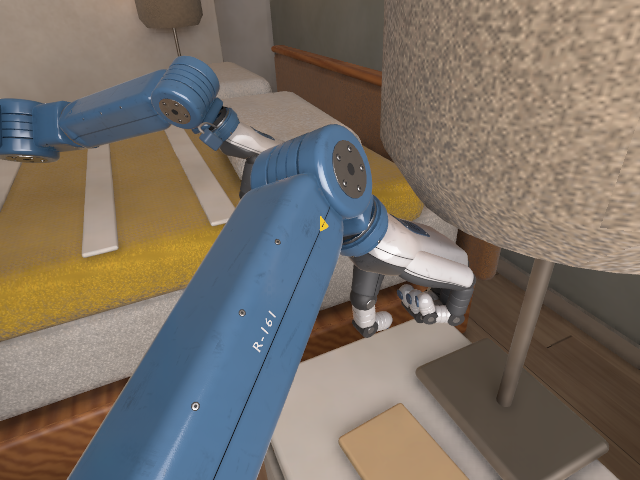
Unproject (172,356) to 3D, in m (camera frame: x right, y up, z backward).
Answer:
(-0.081, -0.064, -0.228)

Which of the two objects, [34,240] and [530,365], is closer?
[34,240]

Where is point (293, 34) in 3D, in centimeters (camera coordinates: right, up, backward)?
(-22.7, 176.4, -355.9)

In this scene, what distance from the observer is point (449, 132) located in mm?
332

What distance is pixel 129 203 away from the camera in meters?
1.192

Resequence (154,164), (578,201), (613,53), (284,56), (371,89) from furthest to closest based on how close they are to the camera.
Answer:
(284,56) → (371,89) → (154,164) → (578,201) → (613,53)

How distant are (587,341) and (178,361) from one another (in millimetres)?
1821

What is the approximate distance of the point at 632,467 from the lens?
3.948ft

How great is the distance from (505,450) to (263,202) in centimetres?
57.0

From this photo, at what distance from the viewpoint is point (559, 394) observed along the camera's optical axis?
1.421 m

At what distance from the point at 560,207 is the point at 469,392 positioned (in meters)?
0.512

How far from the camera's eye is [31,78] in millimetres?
2879

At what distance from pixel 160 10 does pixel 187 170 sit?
1984 mm

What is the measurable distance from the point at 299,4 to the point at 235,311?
3621mm

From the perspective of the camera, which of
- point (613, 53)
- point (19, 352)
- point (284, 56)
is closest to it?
point (613, 53)

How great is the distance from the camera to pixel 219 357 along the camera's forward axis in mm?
216

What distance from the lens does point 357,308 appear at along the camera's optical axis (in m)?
0.483

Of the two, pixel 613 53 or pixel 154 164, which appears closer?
pixel 613 53

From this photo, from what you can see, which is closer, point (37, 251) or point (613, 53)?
point (613, 53)

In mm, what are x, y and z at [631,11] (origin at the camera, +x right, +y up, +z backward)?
(171, 126, -228)

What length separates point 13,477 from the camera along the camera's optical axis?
3.522 feet

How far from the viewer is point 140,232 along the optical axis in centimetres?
104.5

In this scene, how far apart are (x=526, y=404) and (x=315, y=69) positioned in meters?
2.044
